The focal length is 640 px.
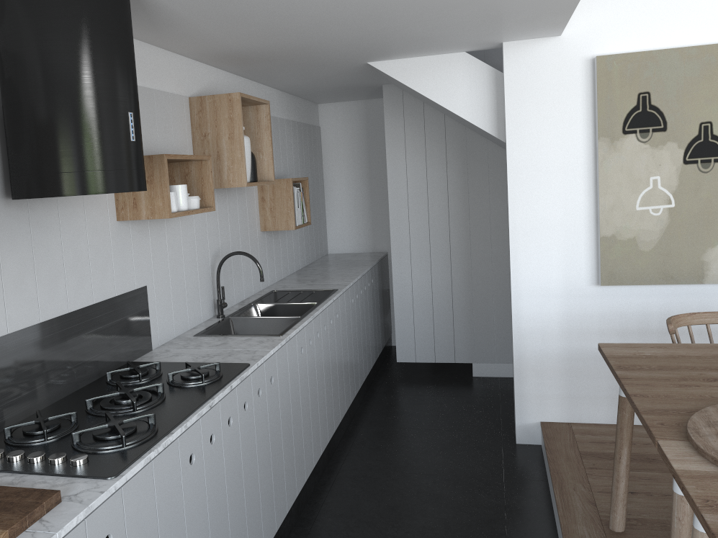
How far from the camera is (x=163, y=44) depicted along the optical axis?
2904mm

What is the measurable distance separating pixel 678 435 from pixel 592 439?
1873 mm

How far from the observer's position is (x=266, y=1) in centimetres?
233

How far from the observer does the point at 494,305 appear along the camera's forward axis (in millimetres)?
4930

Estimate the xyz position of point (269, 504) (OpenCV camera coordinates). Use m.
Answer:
(-0.37, 0.98, 2.70)

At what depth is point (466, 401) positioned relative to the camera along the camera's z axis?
4.53 m

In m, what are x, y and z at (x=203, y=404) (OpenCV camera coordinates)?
(-0.52, 0.45, 2.13)

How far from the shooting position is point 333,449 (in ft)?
12.5

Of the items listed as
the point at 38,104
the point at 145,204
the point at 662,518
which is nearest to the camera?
the point at 38,104

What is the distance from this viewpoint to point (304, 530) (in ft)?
9.84

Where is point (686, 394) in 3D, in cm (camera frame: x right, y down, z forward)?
(100, 38, 203)

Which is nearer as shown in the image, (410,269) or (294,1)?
(294,1)

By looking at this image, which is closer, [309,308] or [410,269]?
[309,308]

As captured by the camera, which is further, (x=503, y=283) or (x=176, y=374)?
(x=503, y=283)

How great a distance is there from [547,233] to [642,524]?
1.53 metres

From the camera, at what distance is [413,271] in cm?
501

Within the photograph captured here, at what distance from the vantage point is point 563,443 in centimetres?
348

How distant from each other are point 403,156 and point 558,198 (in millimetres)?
1596

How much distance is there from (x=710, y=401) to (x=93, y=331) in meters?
2.12

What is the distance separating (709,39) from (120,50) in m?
2.92

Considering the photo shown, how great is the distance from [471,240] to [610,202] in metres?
1.51

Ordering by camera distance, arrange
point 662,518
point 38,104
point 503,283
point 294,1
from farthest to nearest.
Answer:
point 503,283 → point 662,518 → point 294,1 → point 38,104

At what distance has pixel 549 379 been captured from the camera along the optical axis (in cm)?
373
